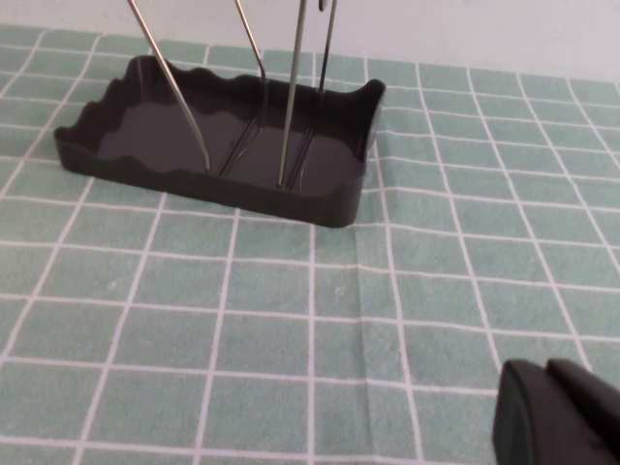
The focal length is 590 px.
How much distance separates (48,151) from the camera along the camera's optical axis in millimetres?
413

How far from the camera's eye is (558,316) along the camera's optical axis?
349 mm

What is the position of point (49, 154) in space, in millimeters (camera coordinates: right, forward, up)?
(-179, 410, 63)

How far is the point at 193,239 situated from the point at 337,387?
13.2 cm

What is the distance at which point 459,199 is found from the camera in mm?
424

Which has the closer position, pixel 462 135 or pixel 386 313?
pixel 386 313

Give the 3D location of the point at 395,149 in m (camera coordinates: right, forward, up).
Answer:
(0.069, 0.463, 0.075)

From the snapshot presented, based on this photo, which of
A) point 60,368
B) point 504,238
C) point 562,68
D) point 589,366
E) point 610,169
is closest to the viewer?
point 60,368

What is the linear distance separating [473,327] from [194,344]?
0.156m

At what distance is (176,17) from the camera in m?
0.554

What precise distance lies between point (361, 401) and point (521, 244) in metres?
0.174

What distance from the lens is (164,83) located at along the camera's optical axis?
0.490m

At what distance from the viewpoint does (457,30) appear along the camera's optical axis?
56.2cm

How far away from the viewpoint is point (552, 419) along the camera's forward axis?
0.299ft

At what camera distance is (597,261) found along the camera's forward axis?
39.1 cm

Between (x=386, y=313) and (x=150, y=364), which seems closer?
(x=150, y=364)

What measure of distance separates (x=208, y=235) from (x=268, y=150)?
10.9cm

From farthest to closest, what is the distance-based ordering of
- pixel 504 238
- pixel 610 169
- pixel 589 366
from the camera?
pixel 610 169
pixel 504 238
pixel 589 366

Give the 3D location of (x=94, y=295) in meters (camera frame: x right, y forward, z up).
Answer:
(-0.116, 0.320, -0.027)

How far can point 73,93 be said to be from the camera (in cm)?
47.5

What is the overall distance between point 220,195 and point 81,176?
0.095m

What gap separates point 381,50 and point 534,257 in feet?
0.930

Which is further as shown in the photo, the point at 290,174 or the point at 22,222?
the point at 290,174
